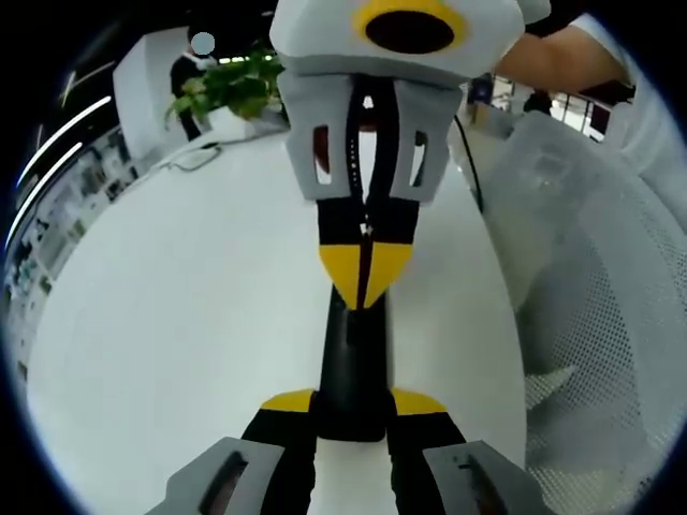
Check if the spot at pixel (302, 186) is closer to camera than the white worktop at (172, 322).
Yes.
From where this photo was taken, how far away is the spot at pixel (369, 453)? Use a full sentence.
In camera coordinates, the spot at pixel (369, 453) has a depth of 101 millimetres.
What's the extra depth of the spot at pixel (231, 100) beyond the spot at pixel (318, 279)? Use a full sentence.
The additional distance from the camera to the spot at pixel (231, 100), beyond the spot at pixel (318, 279), is 209 millimetres.
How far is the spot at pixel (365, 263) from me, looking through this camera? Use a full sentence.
The spot at pixel (365, 263) is at a depth of 125 millimetres.
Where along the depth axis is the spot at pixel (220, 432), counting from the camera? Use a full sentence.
The z-distance from the camera to the spot at pixel (220, 432) is 103 millimetres.
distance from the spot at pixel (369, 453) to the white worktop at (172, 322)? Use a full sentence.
The real-world distance between the spot at pixel (369, 453) and the white worktop at (172, 322) is approximately 193 millimetres.
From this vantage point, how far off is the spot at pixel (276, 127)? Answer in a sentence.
The distance between the camera and the spot at pixel (276, 127) comes out to 514 millimetres.
